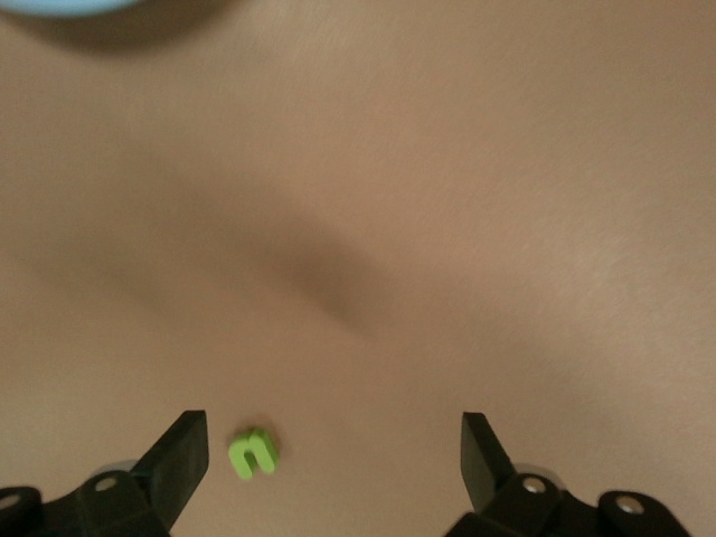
Is the green letter left or right of the gripper, and by how much (millimetres)? -> left 51
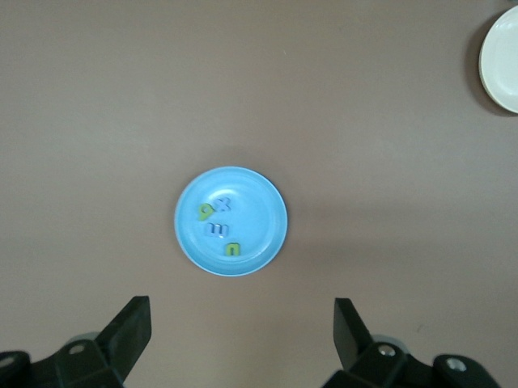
Is the blue plate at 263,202 left or right of the gripper, and by how much (millimetres)? -> right 13
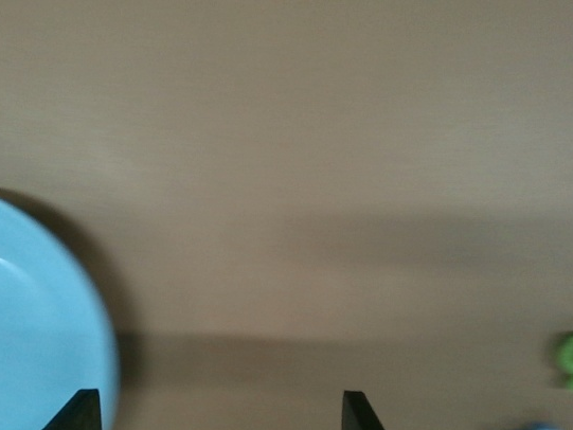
Is the plate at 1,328 left or right of the gripper, and by how much (millimetres)? -> left 136
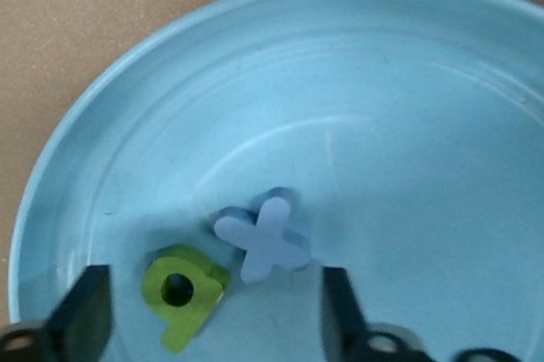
Is the green letter at 182,291 left or right of the gripper, and by how much (millimetres)? -> left 11
